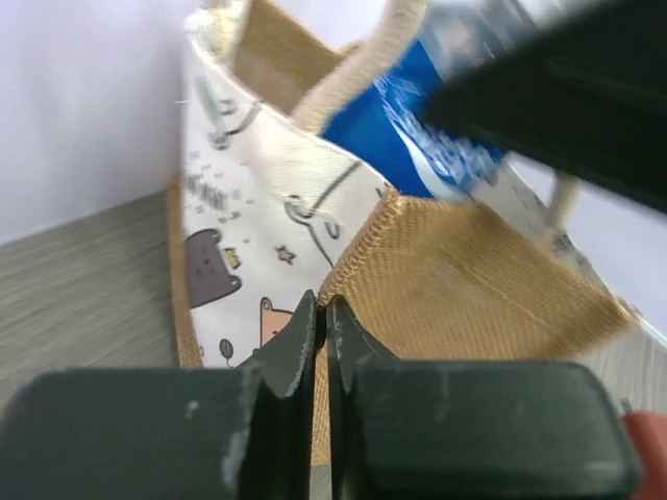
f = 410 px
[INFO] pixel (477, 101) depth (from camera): 11.6 cm
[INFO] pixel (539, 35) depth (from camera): 10.2 cm
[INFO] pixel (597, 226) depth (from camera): 54.0 cm
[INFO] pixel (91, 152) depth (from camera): 23.8 cm
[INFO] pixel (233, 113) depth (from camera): 13.9 cm
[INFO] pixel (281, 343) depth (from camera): 9.6 cm
